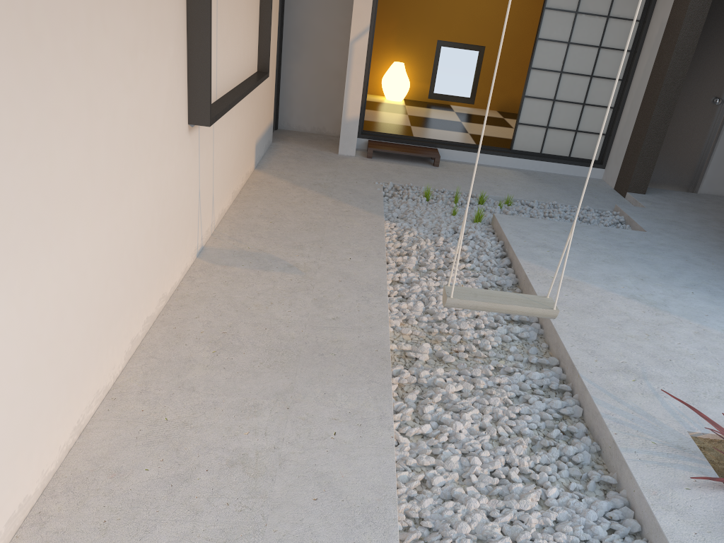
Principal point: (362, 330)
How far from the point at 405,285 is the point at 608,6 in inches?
160

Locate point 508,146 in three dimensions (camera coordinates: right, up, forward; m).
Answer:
(1.57, 1.98, 6.69)

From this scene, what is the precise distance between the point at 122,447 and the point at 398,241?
2.54m

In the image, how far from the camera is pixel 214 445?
215cm

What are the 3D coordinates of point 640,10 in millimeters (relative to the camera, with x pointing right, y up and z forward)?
(2586, 2969, 5788)

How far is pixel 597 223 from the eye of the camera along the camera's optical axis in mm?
5105

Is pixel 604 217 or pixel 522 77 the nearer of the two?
pixel 604 217

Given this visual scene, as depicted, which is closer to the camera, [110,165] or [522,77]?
[110,165]

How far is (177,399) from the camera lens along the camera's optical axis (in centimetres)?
235

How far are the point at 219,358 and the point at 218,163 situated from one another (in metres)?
1.64

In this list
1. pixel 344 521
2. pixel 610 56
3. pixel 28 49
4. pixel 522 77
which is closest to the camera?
pixel 28 49

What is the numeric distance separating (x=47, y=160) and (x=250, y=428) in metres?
1.09

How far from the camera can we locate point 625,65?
601cm

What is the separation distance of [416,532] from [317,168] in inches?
162

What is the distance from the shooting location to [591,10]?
19.0 feet

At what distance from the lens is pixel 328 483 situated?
2.05 meters

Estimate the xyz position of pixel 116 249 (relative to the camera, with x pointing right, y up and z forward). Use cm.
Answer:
(-89, 29, 226)

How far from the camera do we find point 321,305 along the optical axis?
10.4ft

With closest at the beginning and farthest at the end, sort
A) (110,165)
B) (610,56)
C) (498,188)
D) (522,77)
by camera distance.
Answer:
1. (110,165)
2. (498,188)
3. (610,56)
4. (522,77)

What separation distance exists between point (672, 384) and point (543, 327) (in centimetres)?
73

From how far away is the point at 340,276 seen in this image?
352 cm

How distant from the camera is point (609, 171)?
626 centimetres

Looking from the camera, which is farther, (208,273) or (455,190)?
(455,190)
